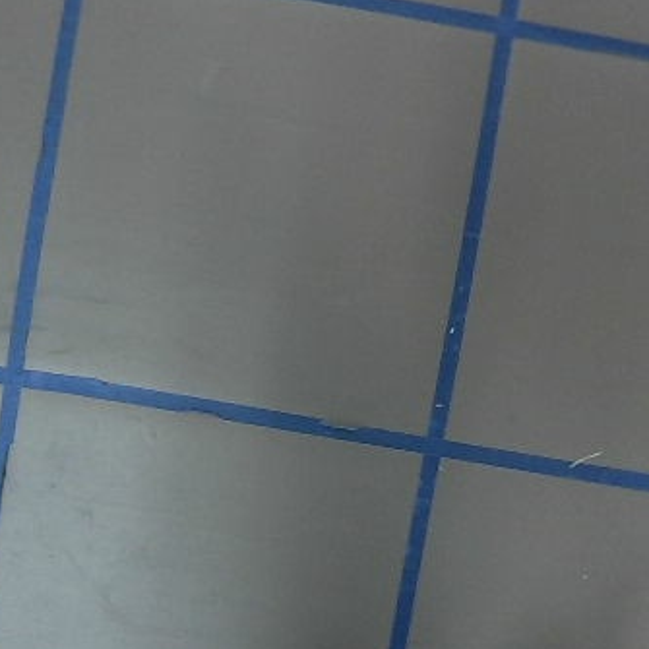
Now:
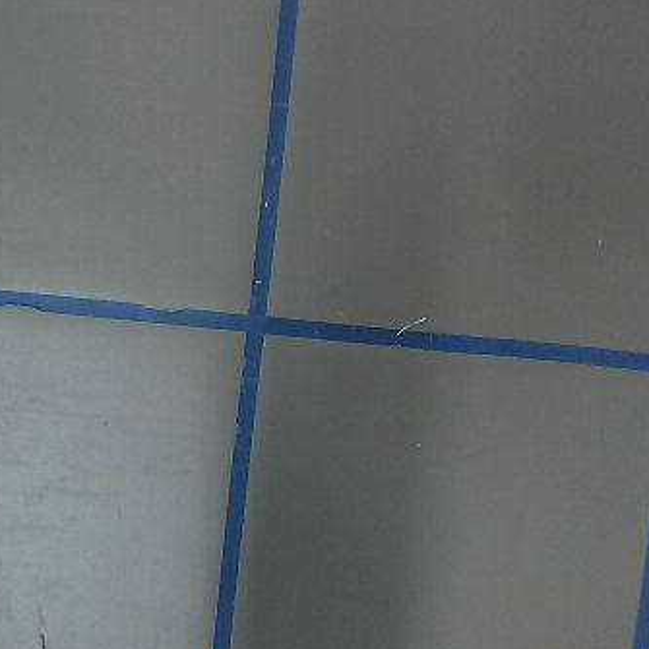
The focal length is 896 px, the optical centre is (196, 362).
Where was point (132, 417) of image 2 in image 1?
[304, 530]
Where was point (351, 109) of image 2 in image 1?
[542, 243]
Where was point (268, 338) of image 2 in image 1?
[444, 461]
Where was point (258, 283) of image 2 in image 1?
[438, 407]
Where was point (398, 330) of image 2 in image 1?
[572, 462]
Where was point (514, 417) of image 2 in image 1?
out of view
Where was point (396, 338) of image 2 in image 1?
[570, 469]
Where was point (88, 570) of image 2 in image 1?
out of view
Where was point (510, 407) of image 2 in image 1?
out of view
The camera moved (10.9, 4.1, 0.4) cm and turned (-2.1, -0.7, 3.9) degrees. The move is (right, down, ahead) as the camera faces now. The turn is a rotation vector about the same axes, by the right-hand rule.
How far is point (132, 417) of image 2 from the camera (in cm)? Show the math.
In image 1: (304, 530)
Lens distortion: small
Without the rotation = (304, 530) rotated by (2.1, 0.7, -3.9) degrees = (324, 488)
Parallax in x = 324 − 132 = 192 px
Pixels from centre = 324 − 196 = 128 px
Depth = (focal length × move right − pixels from centre × move ahead) / parallax = (896 × 10.9 − 128 × 0.4) / 192 = (9766.4 − 51.2) / 192 = 9715.2 / 192 = 50.6 cm
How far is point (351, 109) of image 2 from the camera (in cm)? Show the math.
In image 1: (542, 243)
Lens distortion: small
Without the rotation = (542, 243) rotated by (2.1, 0.7, -3.9) degrees = (547, 185)
Parallax in x = 547 − 351 = 196 px
Pixels from centre = 547 − 196 = 351 px
Depth = (focal length × move right − pixels from centre × move ahead) / parallax = (896 × 10.9 − 351 × 0.4) / 196 = (9766.4 − 140.4) / 196 = 9626 / 196 = 49.1 cm
